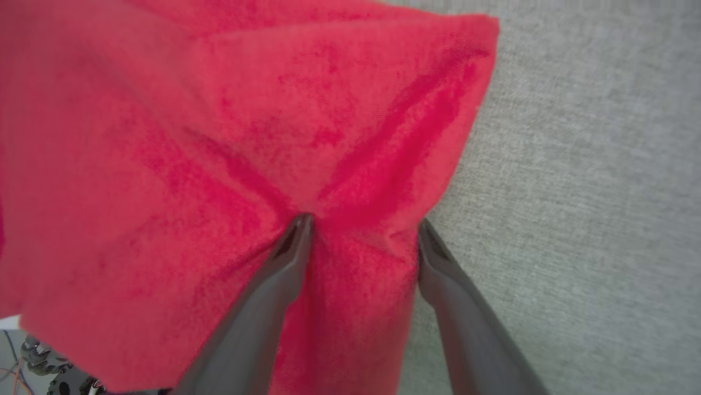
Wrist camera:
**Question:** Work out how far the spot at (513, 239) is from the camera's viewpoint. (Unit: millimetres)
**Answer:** around 88mm

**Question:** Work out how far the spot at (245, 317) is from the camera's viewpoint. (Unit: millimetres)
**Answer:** around 65mm

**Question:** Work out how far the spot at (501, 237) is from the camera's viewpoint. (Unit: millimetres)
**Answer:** around 89mm

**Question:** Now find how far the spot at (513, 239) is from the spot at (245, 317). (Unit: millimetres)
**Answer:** around 84mm

